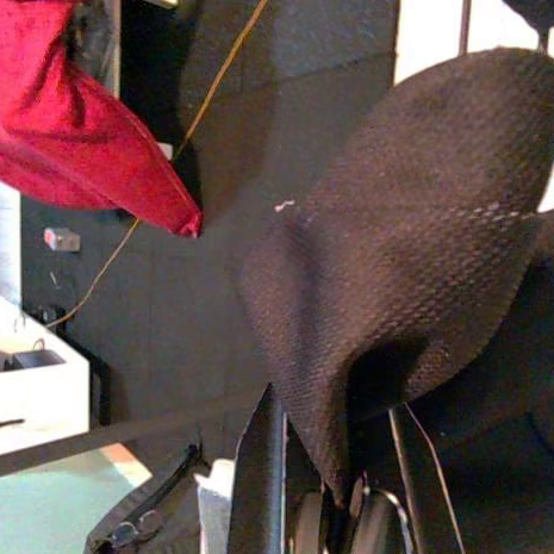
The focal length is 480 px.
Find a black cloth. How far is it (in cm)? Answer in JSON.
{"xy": [380, 282], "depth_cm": 5.8}
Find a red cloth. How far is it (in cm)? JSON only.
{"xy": [36, 124], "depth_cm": 111.6}
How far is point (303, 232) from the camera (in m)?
0.070
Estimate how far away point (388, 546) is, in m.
0.061
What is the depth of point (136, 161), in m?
1.221
